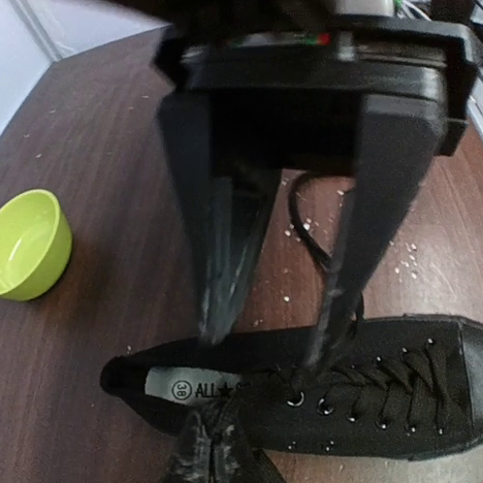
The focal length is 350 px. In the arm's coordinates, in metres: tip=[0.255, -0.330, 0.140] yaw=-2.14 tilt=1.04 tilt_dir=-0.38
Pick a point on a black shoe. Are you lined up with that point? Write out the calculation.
Black shoe: at (422, 387)
Where the gripper would land if lowered vertically: (256, 434)
Offset right in the image ≈ 0.086 m
Offset up in the image ≈ 0.014 m
Image right, in the arm's axes = (cos(yaw), sin(yaw)) = (cos(-2.14), sin(-2.14)) = (-0.539, -0.842)
Image up, in the arm's axes = (-sin(yaw), cos(yaw)) = (0.842, -0.539)
Move = offset right * image right + offset up * image up = 0.086 * (-0.539, -0.842) + 0.014 * (0.842, -0.539) = (-0.035, -0.080) m
Goal = tip + move = (0.255, -0.330) + (-0.035, -0.080) = (0.220, -0.410) m
Length of the move = sqrt((-0.035)^2 + (-0.080)^2) = 0.087 m
Lined up (within 0.02 m)? 0.087 >= 0.02, so no
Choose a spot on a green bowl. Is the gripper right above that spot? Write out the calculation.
Green bowl: at (21, 256)
Where the gripper would land if lowered vertically: (256, 434)
Offset right in the image ≈ -0.240 m
Offset up in the image ≈ 0.161 m
Image right, in the arm's axes = (cos(yaw), sin(yaw)) = (cos(-2.14), sin(-2.14)) = (-0.539, -0.842)
Image up, in the arm's axes = (-sin(yaw), cos(yaw)) = (0.842, -0.539)
Move = offset right * image right + offset up * image up = -0.240 * (-0.539, -0.842) + 0.161 * (0.842, -0.539) = (0.265, 0.115) m
Goal = tip + move = (0.255, -0.330) + (0.265, 0.115) = (0.520, -0.215) m
Length of the move = sqrt(0.265^2 + 0.115^2) = 0.289 m
Lined up (within 0.02 m)? 0.289 >= 0.02, so no
